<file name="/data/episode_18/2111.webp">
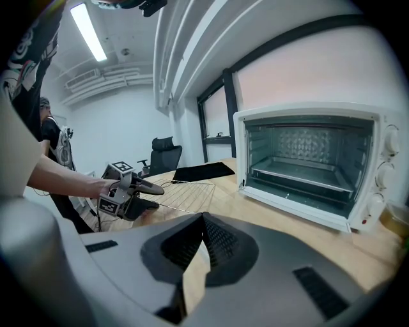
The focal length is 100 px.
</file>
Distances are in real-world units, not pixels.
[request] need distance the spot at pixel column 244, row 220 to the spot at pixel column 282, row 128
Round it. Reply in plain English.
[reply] Estimated: 40 centimeters.
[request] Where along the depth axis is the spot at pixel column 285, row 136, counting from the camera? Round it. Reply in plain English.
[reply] That's 34 centimeters.
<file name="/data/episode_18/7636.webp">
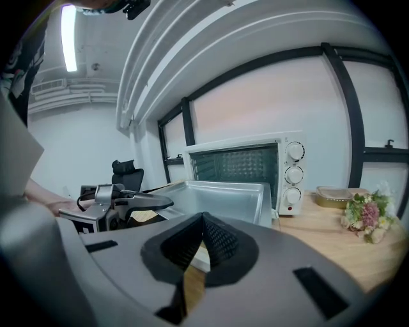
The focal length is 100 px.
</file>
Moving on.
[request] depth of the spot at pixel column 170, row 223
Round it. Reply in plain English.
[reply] It's 8 centimeters away.
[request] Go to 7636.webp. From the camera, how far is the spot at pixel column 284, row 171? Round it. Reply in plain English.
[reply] Around 21 centimeters.
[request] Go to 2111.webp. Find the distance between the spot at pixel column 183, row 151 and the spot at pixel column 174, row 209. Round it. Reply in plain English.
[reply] They're about 215 centimeters apart.
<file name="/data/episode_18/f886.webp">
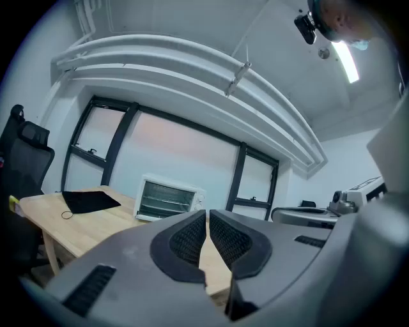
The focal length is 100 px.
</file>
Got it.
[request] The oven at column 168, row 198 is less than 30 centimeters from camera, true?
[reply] no
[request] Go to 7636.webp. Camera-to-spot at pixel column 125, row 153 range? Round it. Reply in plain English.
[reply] I'd estimate 207 centimeters.
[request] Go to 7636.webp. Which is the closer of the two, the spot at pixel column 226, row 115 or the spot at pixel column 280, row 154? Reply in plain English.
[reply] That's the spot at pixel column 280, row 154.
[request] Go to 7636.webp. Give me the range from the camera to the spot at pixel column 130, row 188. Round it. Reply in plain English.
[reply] About 97 centimeters.
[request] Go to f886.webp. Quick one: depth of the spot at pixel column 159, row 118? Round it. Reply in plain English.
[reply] Around 116 centimeters.
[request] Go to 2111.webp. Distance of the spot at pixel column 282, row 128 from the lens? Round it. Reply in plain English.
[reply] Roughly 33 centimeters from the viewpoint.
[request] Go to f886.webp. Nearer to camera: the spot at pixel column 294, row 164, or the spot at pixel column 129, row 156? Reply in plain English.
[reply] The spot at pixel column 129, row 156 is closer to the camera.
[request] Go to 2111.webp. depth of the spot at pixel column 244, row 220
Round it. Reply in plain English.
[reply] 21 centimeters, roughly.
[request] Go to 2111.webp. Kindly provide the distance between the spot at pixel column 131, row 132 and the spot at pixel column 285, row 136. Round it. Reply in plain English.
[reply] Estimated: 291 centimeters.
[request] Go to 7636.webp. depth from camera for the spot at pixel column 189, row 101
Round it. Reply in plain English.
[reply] 118 centimeters or so.
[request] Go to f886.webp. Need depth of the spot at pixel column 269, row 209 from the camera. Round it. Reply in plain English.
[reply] Roughly 145 centimeters from the viewpoint.
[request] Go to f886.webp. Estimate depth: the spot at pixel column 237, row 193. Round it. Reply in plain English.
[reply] Roughly 134 centimeters.
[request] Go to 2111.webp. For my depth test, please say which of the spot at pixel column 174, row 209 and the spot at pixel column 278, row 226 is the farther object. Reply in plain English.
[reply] It would be the spot at pixel column 174, row 209.
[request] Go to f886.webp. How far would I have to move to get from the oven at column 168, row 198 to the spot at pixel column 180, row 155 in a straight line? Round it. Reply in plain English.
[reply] approx 60 centimeters
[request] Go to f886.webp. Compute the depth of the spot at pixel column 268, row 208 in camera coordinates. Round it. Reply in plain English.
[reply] Maybe 147 centimeters.
